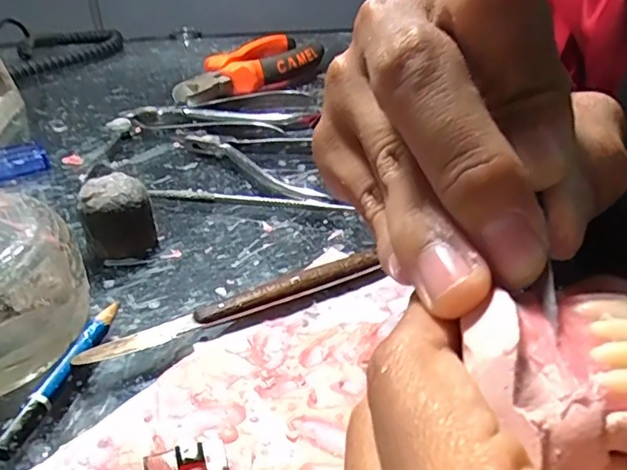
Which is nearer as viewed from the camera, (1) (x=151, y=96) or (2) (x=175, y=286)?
(2) (x=175, y=286)

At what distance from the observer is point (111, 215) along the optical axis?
22.5 centimetres

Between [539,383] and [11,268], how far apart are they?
151 millimetres

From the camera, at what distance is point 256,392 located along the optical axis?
6.78 inches

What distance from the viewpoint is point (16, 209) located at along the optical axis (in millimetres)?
180

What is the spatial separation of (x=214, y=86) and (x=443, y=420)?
13.41 inches

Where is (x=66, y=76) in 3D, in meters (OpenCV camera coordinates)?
(-0.209, -0.135, 0.457)

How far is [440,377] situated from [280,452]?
9.0 centimetres

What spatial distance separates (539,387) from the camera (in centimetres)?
7.9

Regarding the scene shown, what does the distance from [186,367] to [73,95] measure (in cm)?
31.6

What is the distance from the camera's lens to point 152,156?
0.324m

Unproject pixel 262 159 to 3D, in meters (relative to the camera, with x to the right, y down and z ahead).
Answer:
(-0.030, -0.044, 0.317)

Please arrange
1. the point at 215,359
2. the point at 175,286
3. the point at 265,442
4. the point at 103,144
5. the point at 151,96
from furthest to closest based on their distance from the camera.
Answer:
the point at 151,96, the point at 103,144, the point at 175,286, the point at 215,359, the point at 265,442

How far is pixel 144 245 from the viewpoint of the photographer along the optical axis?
0.790ft

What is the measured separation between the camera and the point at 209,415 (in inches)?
6.49

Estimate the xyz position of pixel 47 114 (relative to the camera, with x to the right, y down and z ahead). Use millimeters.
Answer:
(-191, -87, 385)

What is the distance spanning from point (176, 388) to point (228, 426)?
2.4 centimetres

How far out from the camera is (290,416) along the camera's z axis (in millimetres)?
165

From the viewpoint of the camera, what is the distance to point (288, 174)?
0.990ft

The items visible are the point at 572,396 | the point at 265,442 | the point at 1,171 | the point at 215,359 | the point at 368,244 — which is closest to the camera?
the point at 572,396

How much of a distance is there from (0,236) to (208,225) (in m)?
0.103

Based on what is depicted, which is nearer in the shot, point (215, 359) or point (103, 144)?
point (215, 359)
